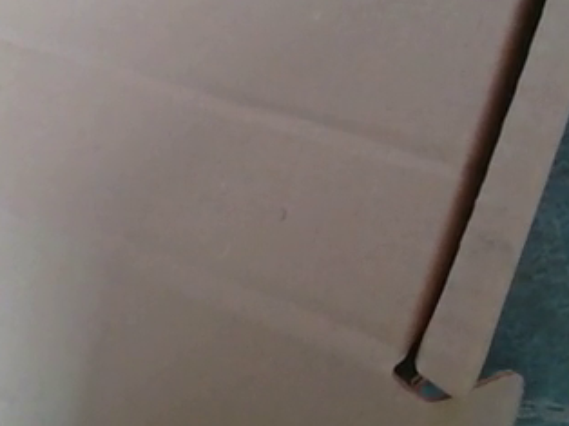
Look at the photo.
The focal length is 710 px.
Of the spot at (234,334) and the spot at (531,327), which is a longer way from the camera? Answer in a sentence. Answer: Ranking the spot at (234,334) and the spot at (531,327) by depth, the farther comes out as the spot at (531,327).
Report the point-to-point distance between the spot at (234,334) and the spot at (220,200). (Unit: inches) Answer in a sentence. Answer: Between the spot at (234,334) and the spot at (220,200), the distance is 0.8 inches.
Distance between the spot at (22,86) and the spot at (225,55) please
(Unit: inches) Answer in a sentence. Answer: The direct distance between the spot at (22,86) and the spot at (225,55) works out to 1.4 inches.
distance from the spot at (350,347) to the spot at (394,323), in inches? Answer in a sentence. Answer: The distance separating the spot at (350,347) and the spot at (394,323) is roughly 0.3 inches.
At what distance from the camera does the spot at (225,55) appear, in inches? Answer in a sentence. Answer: In this image, the depth of the spot at (225,55) is roughly 3.9 inches.
